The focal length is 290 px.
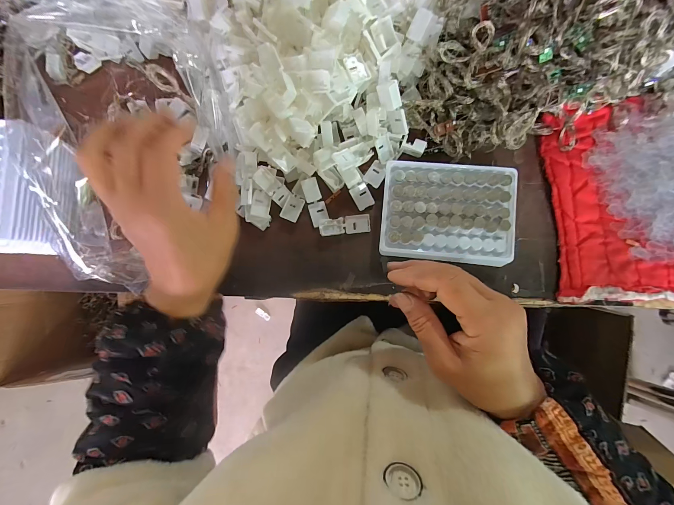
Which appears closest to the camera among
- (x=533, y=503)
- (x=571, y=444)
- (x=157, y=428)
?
(x=533, y=503)

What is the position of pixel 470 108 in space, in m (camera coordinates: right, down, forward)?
(0.138, -0.149, 0.299)

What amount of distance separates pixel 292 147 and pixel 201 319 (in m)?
0.20

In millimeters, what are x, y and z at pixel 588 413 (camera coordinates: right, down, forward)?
(176, 113, 203)

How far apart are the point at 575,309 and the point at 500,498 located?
2.546ft

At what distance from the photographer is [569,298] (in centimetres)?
29.8

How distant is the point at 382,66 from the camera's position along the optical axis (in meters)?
0.29

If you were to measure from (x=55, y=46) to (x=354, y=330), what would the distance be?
1.697 ft

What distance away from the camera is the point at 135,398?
231 millimetres

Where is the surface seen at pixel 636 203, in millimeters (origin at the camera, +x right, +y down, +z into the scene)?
(306, -50, 297)

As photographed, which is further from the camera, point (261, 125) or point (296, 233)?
point (296, 233)

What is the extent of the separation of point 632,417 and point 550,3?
128.4cm

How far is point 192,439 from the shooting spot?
271 millimetres

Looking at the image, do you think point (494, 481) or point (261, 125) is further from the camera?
point (261, 125)

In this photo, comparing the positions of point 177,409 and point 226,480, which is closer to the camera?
point 226,480

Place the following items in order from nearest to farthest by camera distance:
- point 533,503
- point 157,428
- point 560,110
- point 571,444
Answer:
point 533,503 < point 571,444 < point 157,428 < point 560,110

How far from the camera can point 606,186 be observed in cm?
30.3

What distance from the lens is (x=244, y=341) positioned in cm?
104.9

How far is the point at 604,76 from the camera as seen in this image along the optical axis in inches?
10.28

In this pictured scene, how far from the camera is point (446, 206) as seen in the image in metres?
0.29

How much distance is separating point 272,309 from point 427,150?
2.796 feet

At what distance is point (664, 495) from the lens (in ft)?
0.71

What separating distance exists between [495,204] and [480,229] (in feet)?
0.10
